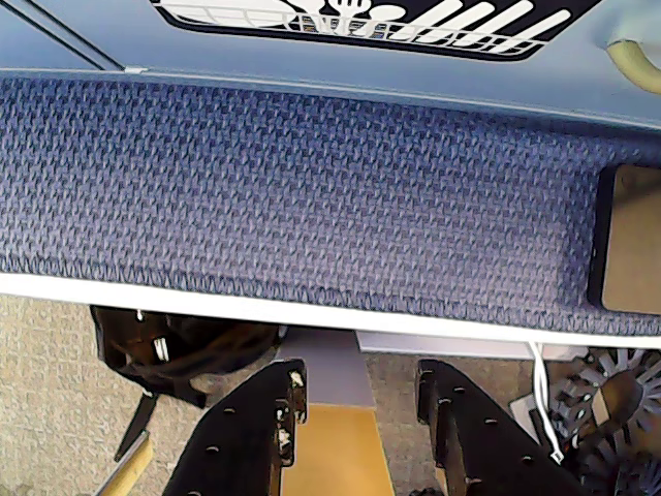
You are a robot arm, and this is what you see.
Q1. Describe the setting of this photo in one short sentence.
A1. A raised ledge covered in woven blue-grey fabric, above a beige patterned floor.

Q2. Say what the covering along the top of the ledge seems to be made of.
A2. Woven fabric

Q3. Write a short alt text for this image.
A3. Robot gripper facing a fabric-covered ledge

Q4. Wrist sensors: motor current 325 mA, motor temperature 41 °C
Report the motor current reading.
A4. 325 mA

Q5. Does the gap between the lens and pixel (x=320, y=256) exceed 15 cm? (Y/N)
A5. Y.

Q6. What's the camera depth reading for the black bag seen at (x=176, y=346)? I need it in centimeters. Round it. Just the number.
A6. 35

